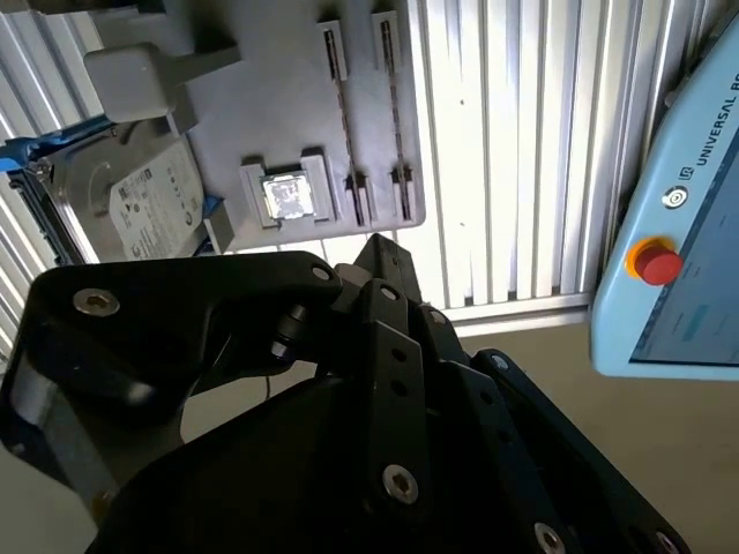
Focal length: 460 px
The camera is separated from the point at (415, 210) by 347 mm.
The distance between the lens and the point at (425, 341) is 113 mm.
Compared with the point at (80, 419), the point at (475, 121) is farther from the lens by 273 mm.
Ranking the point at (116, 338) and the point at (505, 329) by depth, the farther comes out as the point at (505, 329).
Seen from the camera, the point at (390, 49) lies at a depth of 299 mm.
